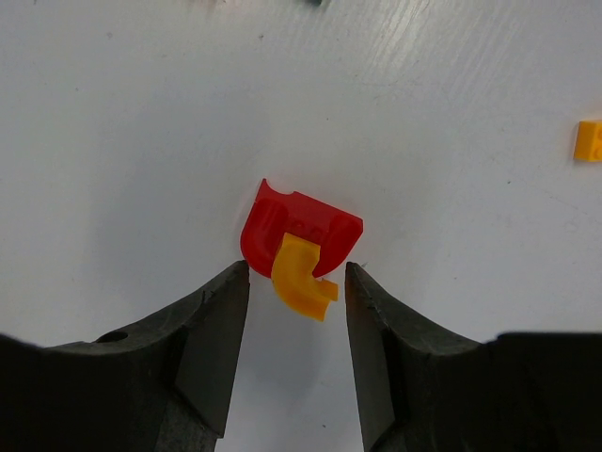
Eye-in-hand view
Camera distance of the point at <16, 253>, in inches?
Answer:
6.8 inches
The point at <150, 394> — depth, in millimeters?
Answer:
61 millimeters
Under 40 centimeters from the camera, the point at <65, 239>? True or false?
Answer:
True
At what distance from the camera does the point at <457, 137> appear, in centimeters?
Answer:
15.7 centimeters
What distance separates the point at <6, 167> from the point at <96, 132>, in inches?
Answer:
1.7 inches
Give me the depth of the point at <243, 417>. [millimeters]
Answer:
211 millimeters
